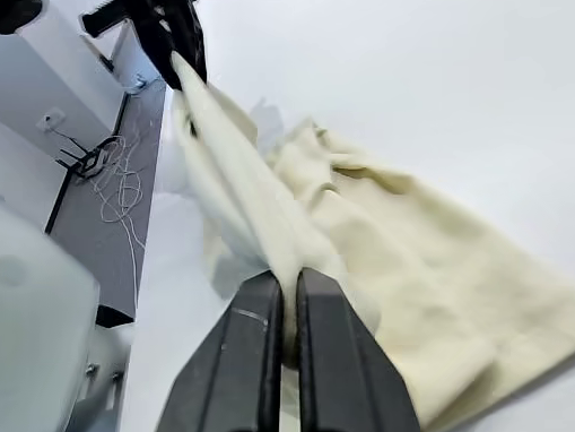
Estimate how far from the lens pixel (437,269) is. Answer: 0.164 metres
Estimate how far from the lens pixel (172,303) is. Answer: 0.268 metres
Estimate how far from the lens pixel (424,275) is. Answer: 0.161 metres
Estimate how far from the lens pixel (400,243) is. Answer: 0.179 metres
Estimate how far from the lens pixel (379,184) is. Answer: 0.217 metres
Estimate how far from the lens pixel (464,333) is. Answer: 0.128 metres
